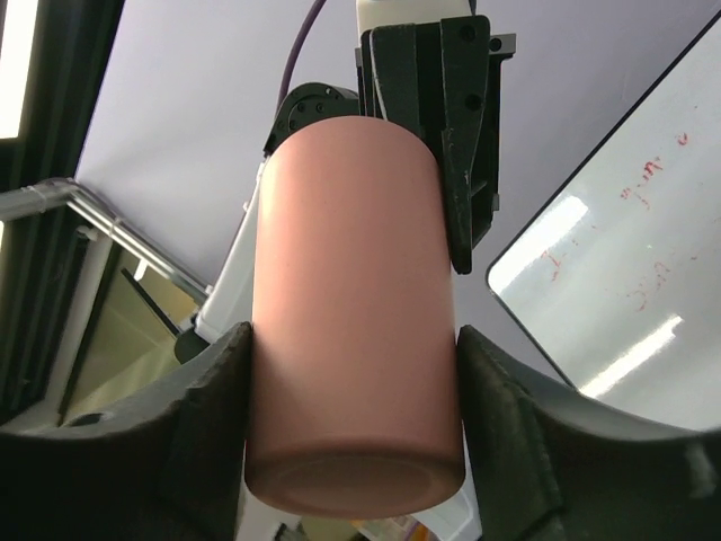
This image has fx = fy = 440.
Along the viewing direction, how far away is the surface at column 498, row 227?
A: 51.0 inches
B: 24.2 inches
B
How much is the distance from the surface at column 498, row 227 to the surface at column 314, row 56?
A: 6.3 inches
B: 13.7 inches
B
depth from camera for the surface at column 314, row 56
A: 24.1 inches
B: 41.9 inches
A
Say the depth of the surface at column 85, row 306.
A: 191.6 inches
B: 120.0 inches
B
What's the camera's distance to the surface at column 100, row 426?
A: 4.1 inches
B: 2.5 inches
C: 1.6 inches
B
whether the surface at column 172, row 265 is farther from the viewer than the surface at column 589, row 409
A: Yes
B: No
A
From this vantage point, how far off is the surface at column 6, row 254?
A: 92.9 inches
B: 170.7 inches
A
